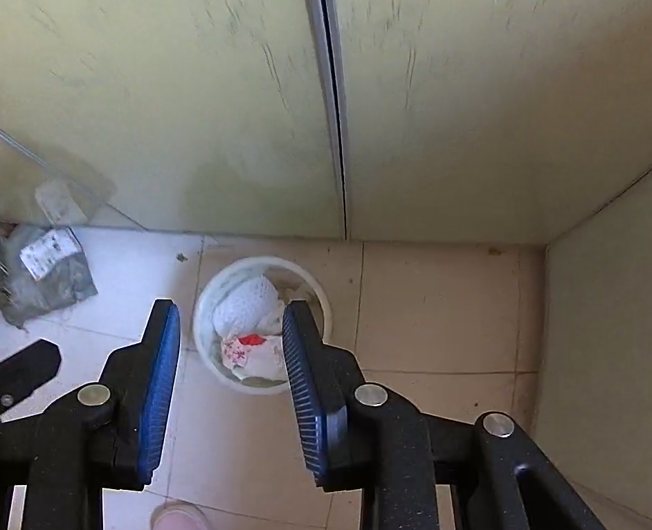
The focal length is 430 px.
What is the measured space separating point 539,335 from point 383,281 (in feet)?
0.961

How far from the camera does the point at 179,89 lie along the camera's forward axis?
0.788ft

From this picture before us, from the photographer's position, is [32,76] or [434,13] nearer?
[434,13]

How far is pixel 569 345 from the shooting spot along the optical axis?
0.521 metres

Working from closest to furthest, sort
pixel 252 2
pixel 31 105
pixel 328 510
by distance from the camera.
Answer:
pixel 252 2 < pixel 31 105 < pixel 328 510

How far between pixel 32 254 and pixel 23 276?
4.9 centimetres

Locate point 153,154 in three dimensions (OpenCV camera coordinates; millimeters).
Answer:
(-153, -98, 349)

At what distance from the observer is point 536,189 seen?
0.376 metres

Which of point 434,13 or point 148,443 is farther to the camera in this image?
point 434,13

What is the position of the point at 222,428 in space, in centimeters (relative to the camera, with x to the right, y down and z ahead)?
(-16.4, 28.6, 68.4)

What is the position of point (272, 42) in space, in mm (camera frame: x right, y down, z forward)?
(-24, -114, 197)

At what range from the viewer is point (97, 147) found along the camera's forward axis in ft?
1.090

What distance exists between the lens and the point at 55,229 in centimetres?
71.4

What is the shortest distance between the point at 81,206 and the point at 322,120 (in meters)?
0.473

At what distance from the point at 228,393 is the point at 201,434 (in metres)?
0.091

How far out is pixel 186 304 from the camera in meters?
0.727

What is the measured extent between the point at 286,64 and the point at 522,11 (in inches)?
5.17

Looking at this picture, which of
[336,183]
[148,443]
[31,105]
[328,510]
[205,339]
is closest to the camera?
[148,443]

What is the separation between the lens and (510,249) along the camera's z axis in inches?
27.03

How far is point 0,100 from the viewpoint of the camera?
23.7cm

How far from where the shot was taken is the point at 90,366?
2.338ft

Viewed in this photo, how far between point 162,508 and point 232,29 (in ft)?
2.550

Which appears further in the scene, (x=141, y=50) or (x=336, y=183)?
(x=336, y=183)
